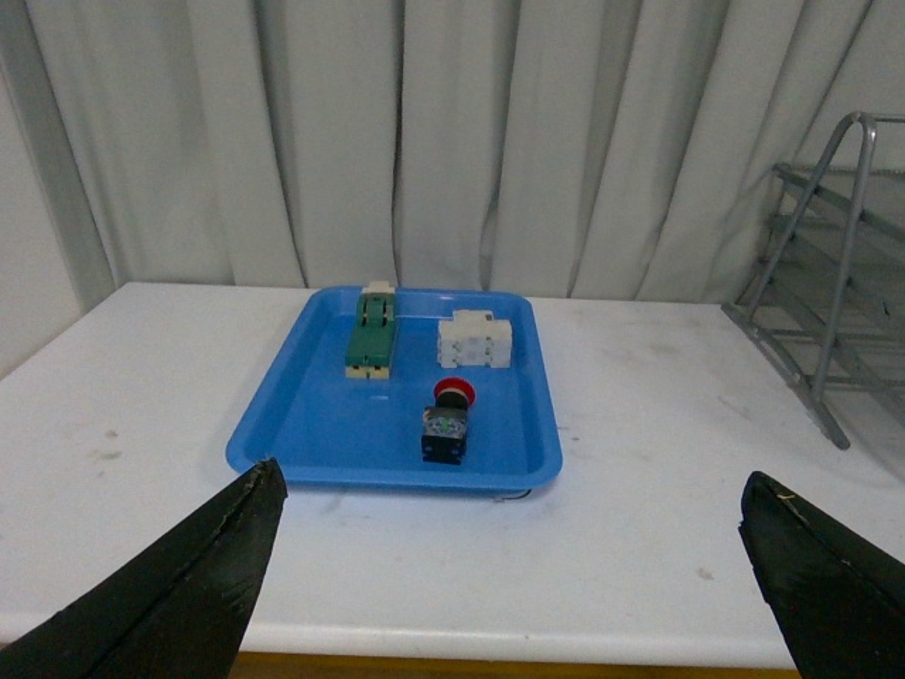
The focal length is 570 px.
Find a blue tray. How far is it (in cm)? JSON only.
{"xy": [337, 430], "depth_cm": 50.4}
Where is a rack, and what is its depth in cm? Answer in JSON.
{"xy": [840, 333], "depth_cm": 55.5}
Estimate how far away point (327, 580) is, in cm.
37.4
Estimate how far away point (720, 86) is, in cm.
57.3
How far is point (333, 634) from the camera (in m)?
0.34
